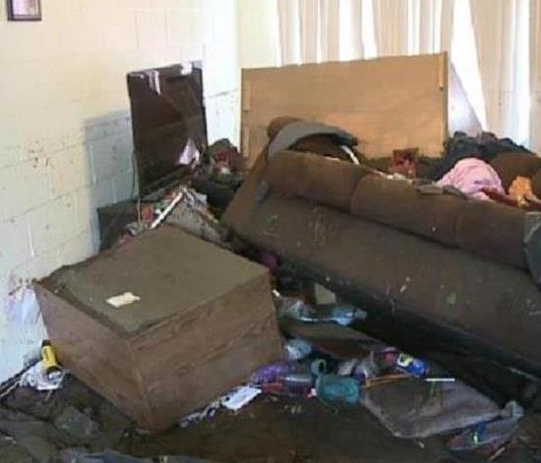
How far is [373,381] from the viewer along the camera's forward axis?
9.06 ft

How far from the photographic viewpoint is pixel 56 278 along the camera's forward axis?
116 inches

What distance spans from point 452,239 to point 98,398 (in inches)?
56.5

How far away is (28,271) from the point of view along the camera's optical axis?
314 centimetres

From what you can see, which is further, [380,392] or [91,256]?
[91,256]

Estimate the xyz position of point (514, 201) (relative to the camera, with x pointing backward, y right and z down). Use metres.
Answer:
(-2.72, 0.89, -0.11)

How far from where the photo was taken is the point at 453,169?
3430 mm

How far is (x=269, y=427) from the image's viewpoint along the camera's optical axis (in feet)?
8.51

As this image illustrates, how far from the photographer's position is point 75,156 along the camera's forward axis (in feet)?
11.3

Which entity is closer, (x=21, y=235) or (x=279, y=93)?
(x=21, y=235)

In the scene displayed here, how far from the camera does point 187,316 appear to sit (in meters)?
2.58

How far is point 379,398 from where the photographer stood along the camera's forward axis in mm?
2669

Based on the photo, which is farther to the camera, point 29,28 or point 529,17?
point 529,17

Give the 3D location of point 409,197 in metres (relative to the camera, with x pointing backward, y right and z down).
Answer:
(-2.72, 0.51, -0.13)

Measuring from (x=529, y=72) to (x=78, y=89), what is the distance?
2.80 m

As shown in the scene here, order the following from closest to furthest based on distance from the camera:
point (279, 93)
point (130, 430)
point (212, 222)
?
1. point (130, 430)
2. point (212, 222)
3. point (279, 93)

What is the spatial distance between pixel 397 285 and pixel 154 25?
7.23 feet

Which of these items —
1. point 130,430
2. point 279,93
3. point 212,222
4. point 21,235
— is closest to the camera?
point 130,430

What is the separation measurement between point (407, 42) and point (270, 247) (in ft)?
7.10

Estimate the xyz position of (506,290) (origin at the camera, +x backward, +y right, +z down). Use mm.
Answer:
(-2385, 758, 188)

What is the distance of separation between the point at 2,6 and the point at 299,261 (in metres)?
1.56

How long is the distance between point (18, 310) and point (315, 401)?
1245mm

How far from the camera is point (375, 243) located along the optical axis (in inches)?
114
